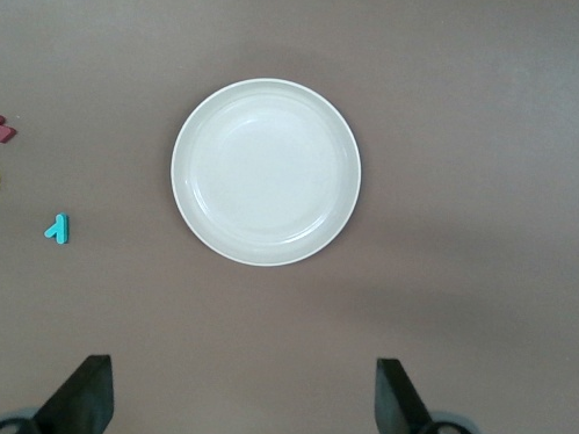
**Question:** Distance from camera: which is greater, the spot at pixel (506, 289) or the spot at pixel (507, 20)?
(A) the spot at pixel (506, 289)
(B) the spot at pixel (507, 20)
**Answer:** A

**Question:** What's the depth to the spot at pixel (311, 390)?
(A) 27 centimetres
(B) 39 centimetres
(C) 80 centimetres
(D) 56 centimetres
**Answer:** D

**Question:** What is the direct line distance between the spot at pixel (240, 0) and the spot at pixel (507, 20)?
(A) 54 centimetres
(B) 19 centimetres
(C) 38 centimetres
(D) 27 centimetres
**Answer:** D

